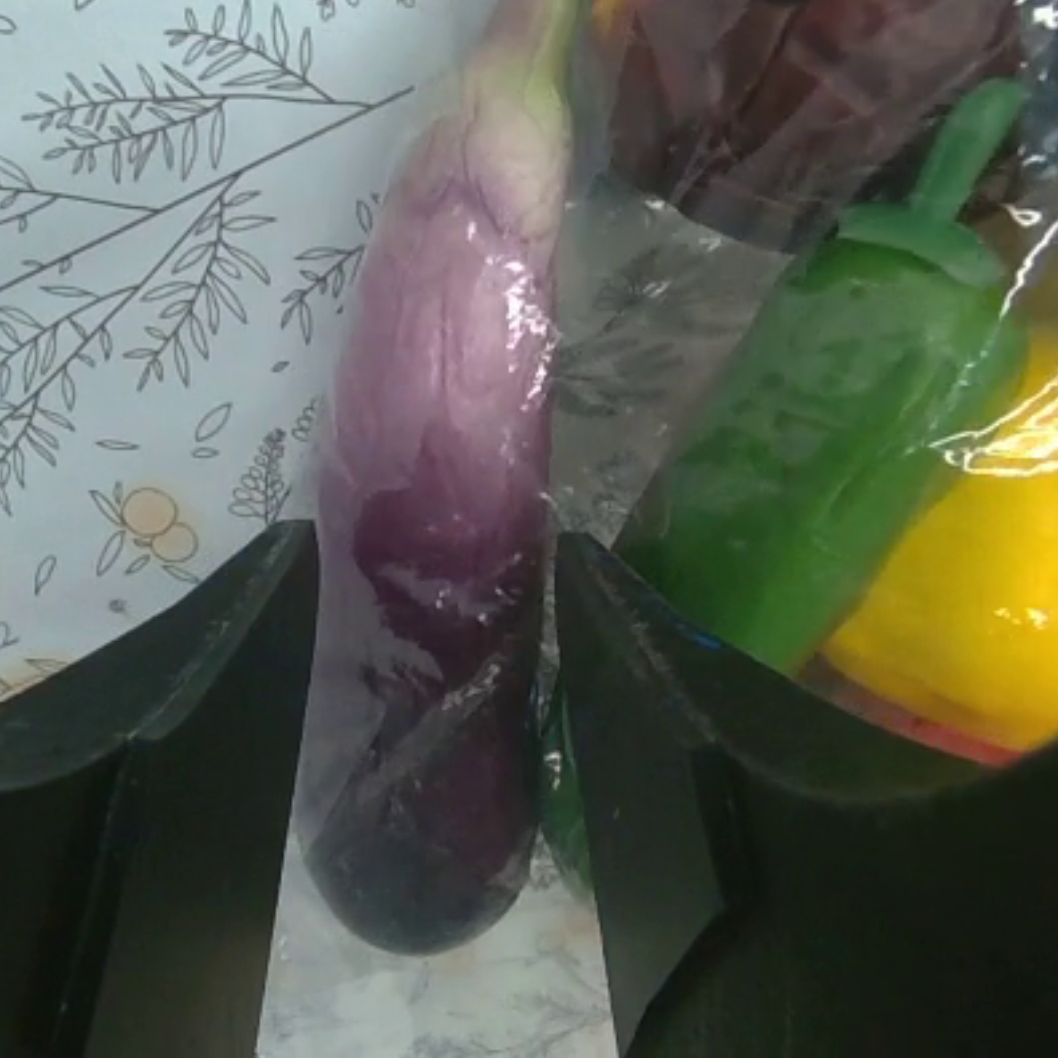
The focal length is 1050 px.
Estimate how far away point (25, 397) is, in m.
0.188
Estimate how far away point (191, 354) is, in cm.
18.7
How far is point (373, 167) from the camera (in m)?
0.178
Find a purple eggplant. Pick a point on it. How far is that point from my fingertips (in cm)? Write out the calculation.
Where the fingertips would meet: at (432, 552), depth ~ 14.9 cm
Purple eggplant: at (437, 389), depth ~ 13.3 cm
Ahead = object depth - fingertip depth = 13.3 - 14.9 = -1.6 cm
Right of the fingertips ~ 0.1 cm
Down from the fingertips ~ -2.2 cm
Total distance = sqrt(ahead**2 + right**2 + down**2) = sqrt((-1.6)**2 + 0.1**2 + (-2.2)**2) = 2.7 cm
